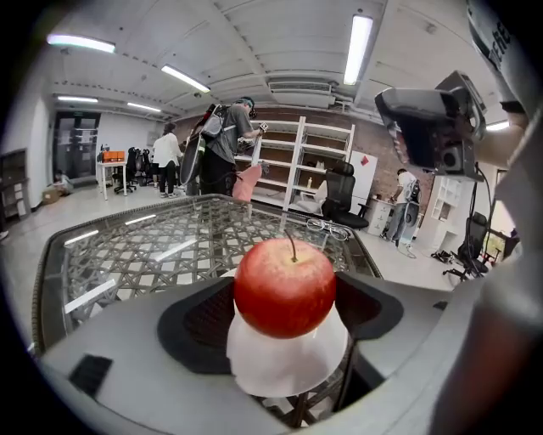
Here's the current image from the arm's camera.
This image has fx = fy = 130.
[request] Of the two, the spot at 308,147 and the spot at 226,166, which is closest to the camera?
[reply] spot at 226,166
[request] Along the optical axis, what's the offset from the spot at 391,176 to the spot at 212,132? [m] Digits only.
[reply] -1.42
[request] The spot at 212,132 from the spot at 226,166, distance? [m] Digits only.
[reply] 0.33
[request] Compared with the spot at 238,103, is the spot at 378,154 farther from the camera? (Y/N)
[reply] Y
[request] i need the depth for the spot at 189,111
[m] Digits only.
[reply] 3.31
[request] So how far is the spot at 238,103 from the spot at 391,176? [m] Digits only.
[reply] 3.32
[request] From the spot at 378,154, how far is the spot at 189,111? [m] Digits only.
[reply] 6.11
